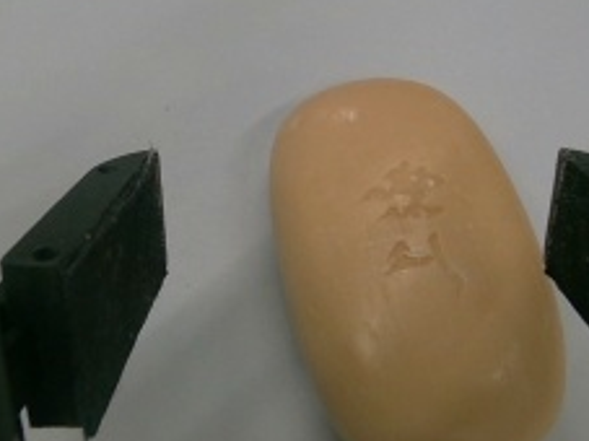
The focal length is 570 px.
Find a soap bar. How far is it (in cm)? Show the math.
Pixel: (419, 294)
Edge pixels: (291, 318), (532, 238)
Apparent span = √((532 - 291)² + (318 - 238)²) = 254 px
True span ≈ 5.5 cm
Depth = focal length × true span / apparent span = 570 × 5.5 / 254 = 12.3 cm
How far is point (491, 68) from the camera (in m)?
0.172
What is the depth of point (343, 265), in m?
0.117
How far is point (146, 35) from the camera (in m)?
0.175
